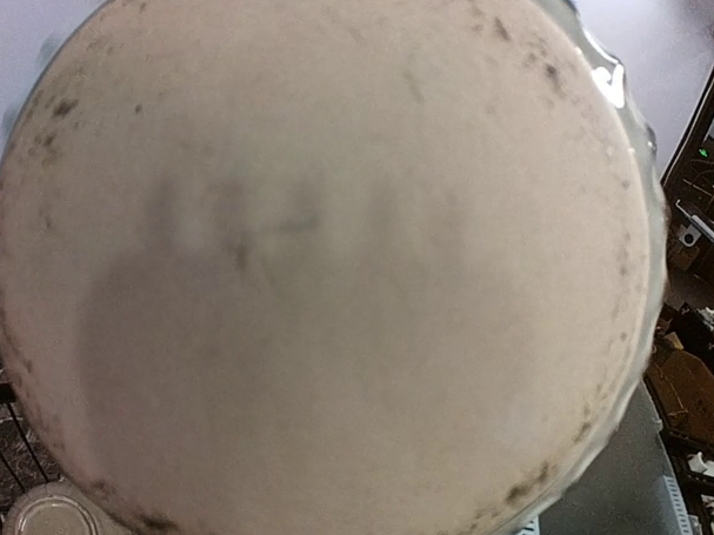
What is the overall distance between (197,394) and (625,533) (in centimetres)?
64.3

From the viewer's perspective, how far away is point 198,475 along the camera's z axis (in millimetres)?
46

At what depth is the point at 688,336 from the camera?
2.58 metres

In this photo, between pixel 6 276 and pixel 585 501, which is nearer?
pixel 6 276

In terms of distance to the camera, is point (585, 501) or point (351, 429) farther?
point (585, 501)

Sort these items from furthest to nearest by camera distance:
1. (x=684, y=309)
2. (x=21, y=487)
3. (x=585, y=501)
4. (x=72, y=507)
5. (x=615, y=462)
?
(x=684, y=309) → (x=615, y=462) → (x=585, y=501) → (x=21, y=487) → (x=72, y=507)

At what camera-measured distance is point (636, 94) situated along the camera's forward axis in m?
0.57

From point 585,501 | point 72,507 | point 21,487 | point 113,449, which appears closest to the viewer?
point 113,449

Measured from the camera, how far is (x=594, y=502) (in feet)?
1.43

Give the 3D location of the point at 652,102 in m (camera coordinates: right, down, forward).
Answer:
(0.547, -0.303, 0.565)

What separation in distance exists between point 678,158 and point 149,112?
2.842ft

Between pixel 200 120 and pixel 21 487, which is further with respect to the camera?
pixel 21 487

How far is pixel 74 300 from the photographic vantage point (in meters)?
0.05

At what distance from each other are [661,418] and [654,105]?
0.65m

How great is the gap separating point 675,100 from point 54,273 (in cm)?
88.4

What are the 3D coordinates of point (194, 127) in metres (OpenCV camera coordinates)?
(-0.021, -0.018, 0.047)

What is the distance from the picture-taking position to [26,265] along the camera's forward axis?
0.05 m

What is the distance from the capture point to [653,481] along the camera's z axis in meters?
0.50

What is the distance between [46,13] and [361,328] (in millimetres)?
663

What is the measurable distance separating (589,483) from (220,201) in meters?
0.64

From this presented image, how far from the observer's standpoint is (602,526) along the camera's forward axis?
1.314 ft

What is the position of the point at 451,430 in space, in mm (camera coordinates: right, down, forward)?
(12, 21, 48)

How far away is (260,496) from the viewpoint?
4.6 centimetres
